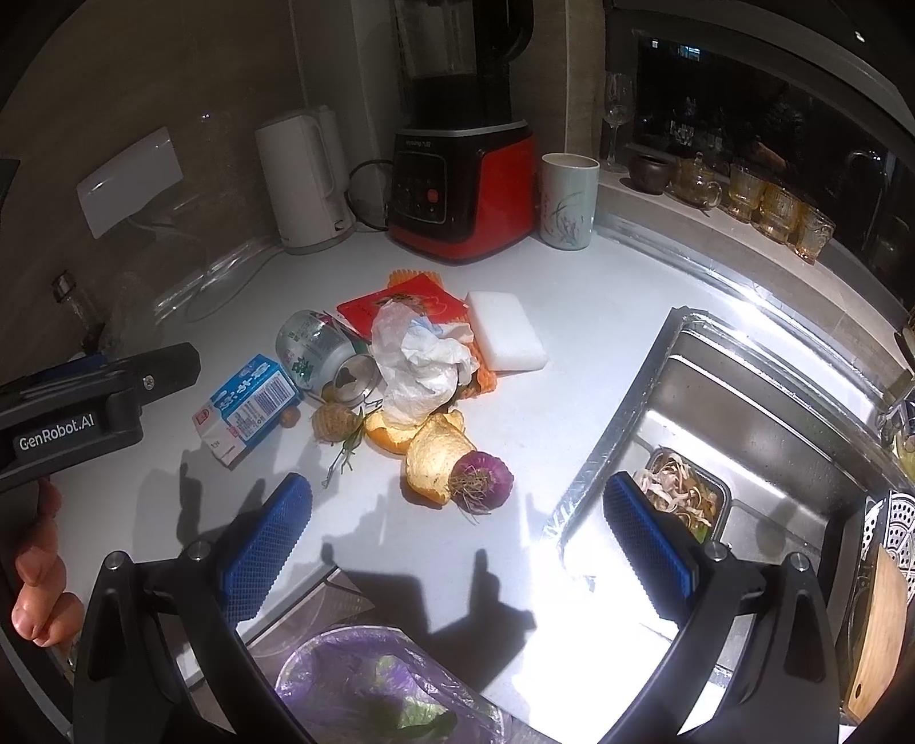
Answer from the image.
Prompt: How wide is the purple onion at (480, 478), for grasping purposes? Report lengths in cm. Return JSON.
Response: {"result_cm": 4.7}

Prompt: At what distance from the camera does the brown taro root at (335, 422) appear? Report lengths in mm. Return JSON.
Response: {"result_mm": 293}

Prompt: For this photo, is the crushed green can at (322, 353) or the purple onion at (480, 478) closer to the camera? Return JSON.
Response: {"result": "purple onion"}

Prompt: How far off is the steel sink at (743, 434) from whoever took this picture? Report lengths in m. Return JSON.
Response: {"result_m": 0.410}

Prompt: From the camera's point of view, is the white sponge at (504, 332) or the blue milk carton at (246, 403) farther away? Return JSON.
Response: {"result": "white sponge"}

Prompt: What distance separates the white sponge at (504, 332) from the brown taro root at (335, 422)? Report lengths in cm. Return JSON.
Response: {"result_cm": 17.9}

